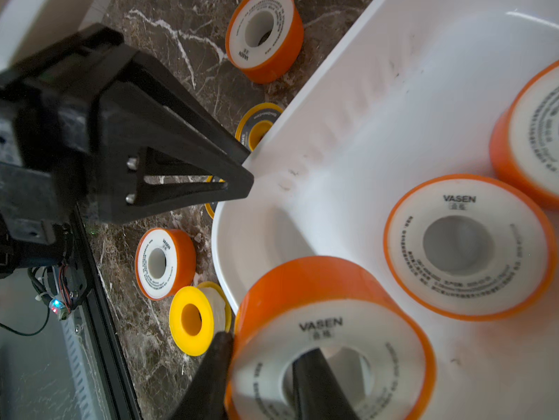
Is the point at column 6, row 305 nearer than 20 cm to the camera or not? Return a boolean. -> False
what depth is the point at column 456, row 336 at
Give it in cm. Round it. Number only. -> 15
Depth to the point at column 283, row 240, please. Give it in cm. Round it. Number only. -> 20
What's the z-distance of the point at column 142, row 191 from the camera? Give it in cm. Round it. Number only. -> 12
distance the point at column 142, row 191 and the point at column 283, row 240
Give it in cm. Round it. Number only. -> 12
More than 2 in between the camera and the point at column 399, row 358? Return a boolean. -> True
